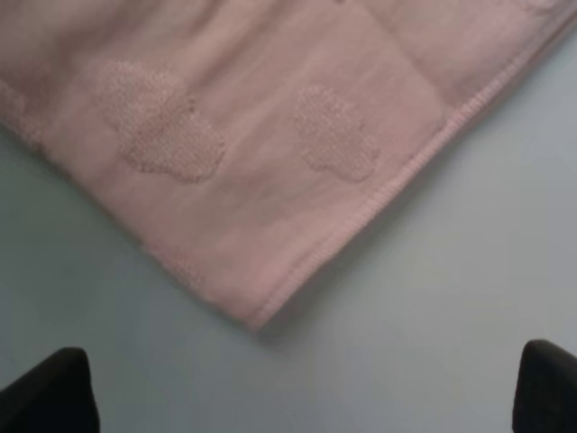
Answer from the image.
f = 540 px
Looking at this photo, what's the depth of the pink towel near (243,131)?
About 7.5 inches
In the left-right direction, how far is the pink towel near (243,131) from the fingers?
Left 0.8 inches
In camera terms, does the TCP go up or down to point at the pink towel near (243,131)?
Up
